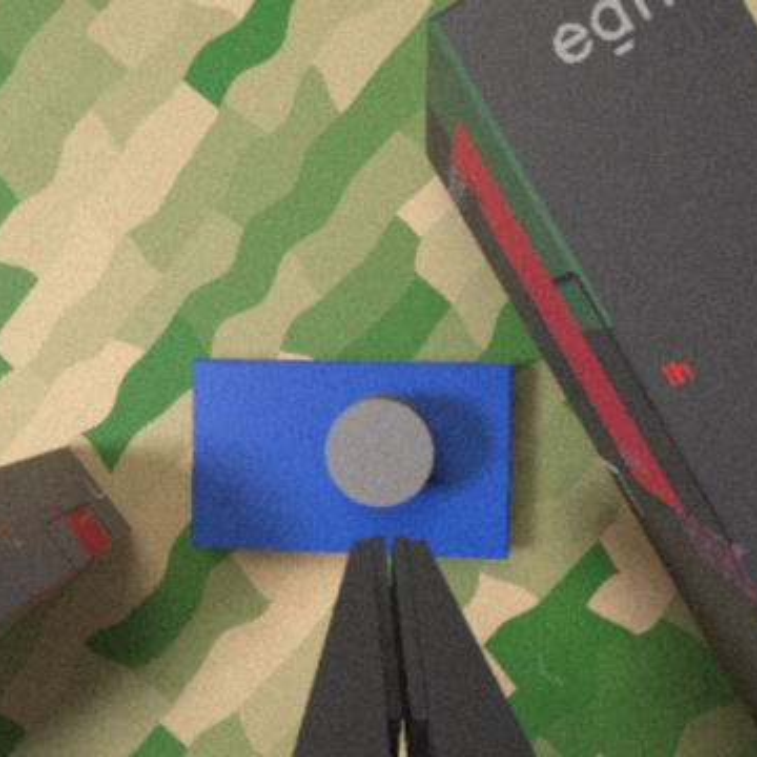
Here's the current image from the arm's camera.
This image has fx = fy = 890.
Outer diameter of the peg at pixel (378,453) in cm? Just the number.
2.0
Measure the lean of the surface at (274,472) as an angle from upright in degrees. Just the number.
90
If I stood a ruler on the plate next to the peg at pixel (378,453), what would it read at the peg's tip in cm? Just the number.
1.8
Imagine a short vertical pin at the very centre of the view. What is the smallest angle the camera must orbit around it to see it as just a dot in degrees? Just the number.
4
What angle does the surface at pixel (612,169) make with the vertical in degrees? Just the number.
90
